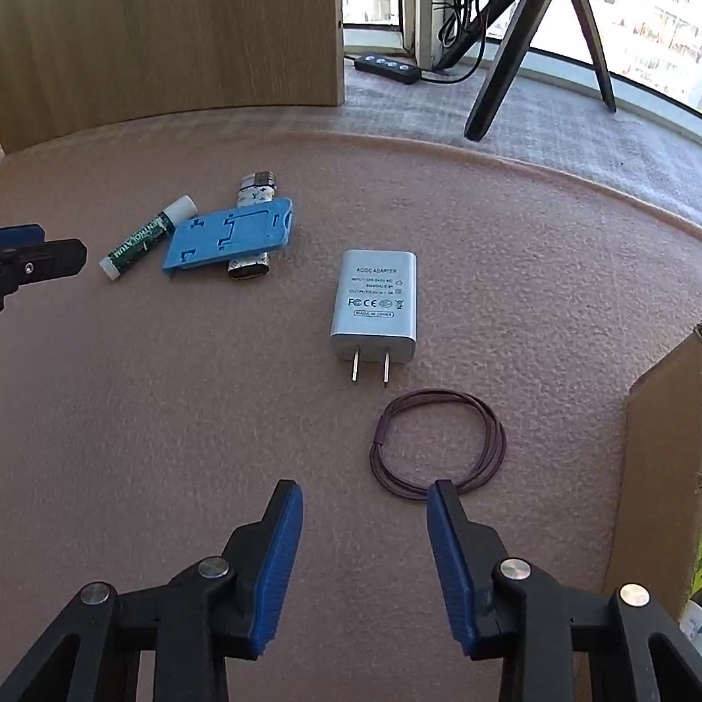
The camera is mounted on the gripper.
Suppose the camera were aimed squarely at the green-and-white cylindrical tube. Which way, left or right, should it pan to center the white rectangular wall charger? Format: JSON

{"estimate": "right"}

If the robot exchanged the positions of the white rectangular wall charger and the green-and-white cylindrical tube, would the white rectangular wall charger appear on the left or right of the green-and-white cylindrical tube? Format: JSON

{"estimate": "left"}

